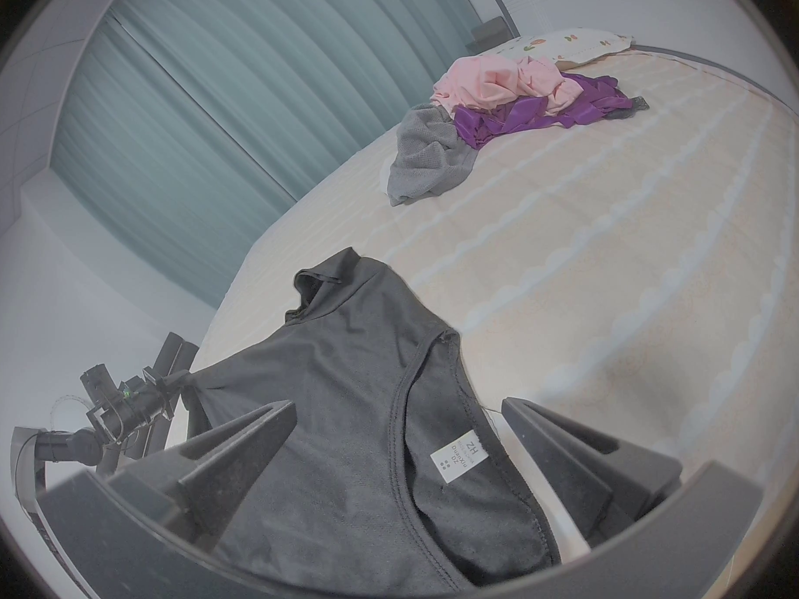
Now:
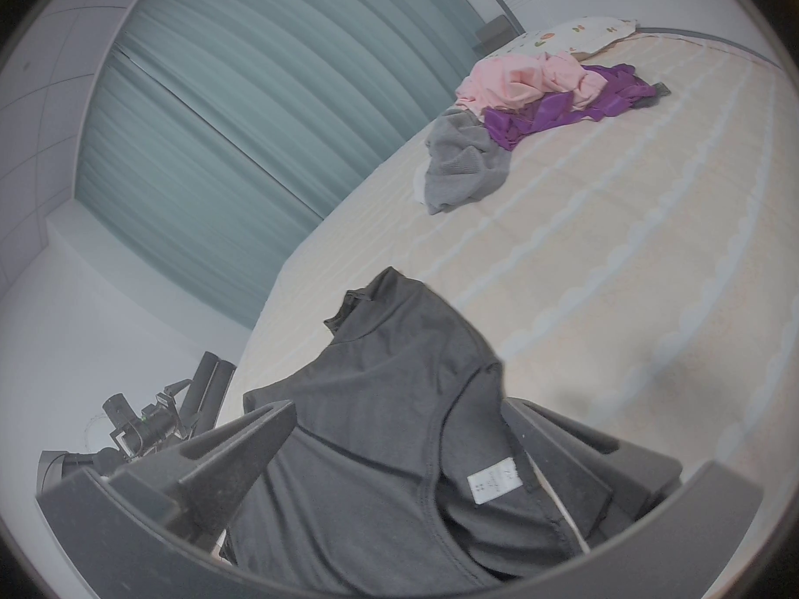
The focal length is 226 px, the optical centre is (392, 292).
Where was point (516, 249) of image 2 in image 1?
[462, 245]
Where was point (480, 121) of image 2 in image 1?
[451, 118]
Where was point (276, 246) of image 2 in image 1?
[247, 226]
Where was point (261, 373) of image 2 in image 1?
[222, 353]
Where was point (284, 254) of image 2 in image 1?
[256, 236]
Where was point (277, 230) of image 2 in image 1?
[250, 211]
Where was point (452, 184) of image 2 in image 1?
[414, 178]
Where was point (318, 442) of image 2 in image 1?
hidden
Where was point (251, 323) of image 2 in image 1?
[217, 303]
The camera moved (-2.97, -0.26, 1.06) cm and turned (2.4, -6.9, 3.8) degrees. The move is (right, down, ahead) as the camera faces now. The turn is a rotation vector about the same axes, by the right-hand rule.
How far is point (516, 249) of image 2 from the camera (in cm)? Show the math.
Match in image 1: (462, 245)
Lens distortion: too large to triangulate
Depth by eye ≈ 21.5 cm
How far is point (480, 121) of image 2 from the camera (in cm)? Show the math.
Match in image 1: (451, 118)
Lens distortion: too large to triangulate
Depth by eye ≈ 31.7 cm
